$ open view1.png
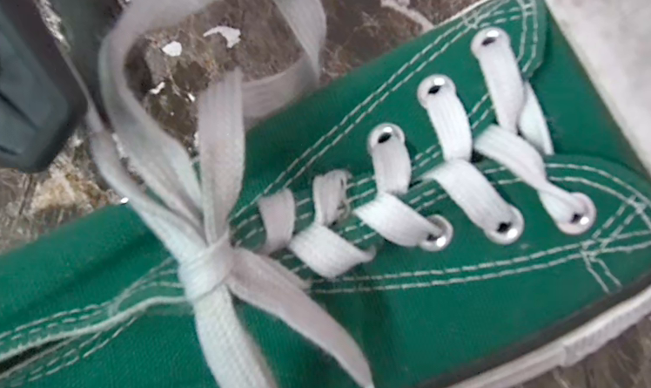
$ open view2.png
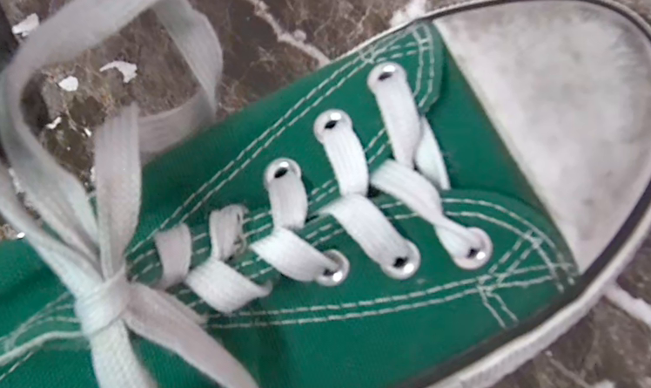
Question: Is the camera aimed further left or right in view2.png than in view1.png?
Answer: right

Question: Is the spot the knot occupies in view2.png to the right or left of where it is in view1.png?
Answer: left

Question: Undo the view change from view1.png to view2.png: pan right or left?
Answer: left

